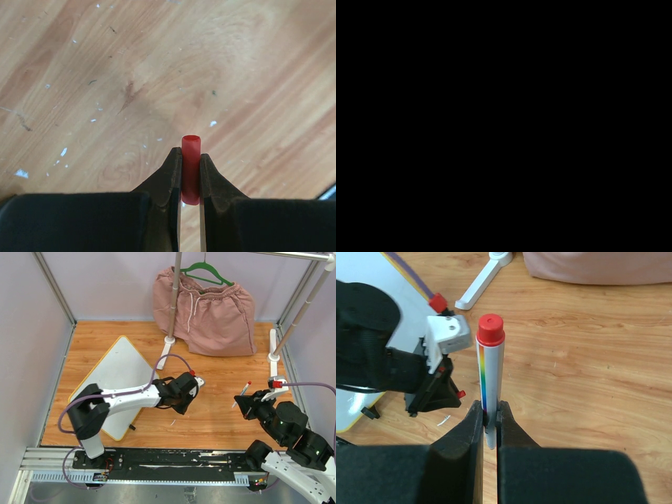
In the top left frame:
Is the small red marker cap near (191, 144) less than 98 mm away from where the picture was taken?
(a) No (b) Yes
(a) No
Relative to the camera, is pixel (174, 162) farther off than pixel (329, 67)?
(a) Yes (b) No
(b) No
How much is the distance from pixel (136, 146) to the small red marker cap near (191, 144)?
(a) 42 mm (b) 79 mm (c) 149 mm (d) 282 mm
(b) 79 mm
